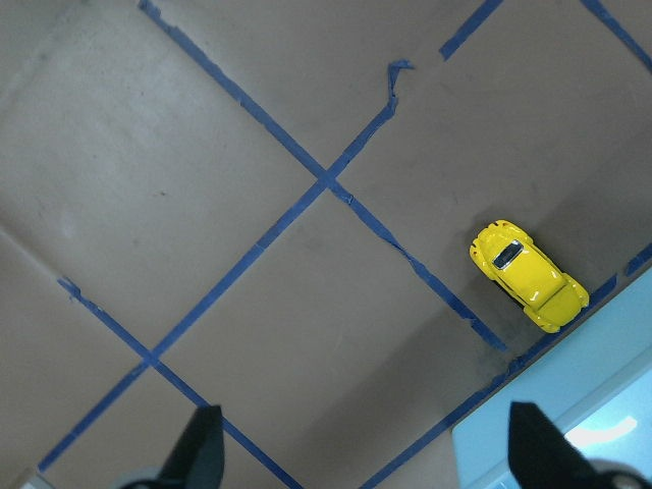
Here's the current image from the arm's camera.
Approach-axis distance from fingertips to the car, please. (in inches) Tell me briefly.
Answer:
The car is 8.6 inches ahead.
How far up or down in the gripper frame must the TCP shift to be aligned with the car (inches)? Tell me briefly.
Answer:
Nudge it 1.3 inches up.
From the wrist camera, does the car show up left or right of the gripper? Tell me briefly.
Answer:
Confirmed: right.
